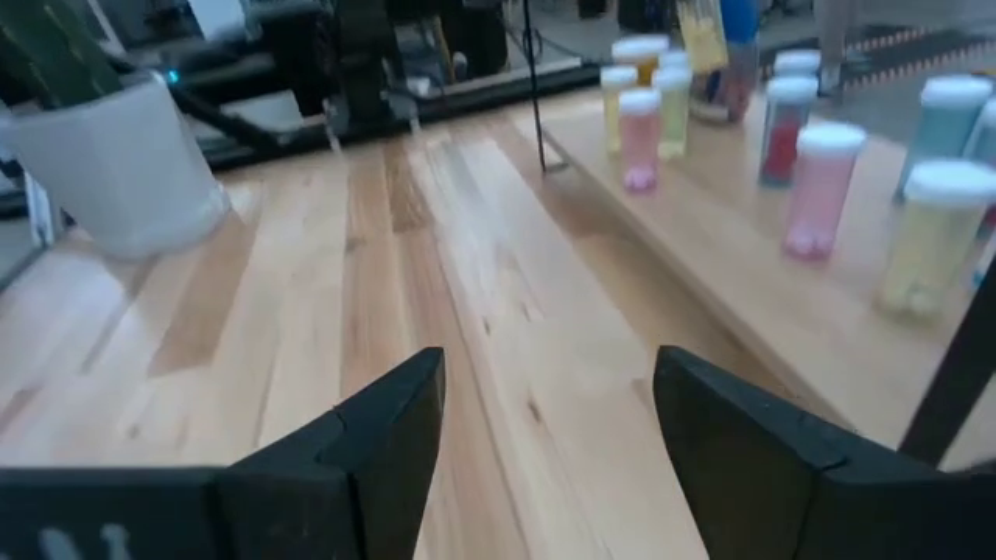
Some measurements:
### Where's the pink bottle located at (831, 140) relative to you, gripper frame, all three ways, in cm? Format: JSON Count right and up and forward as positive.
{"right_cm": 13.4, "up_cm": 3.7, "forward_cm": 13.4}

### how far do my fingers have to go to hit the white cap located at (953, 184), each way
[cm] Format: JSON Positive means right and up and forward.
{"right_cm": 15.0, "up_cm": 2.6, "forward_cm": 8.5}

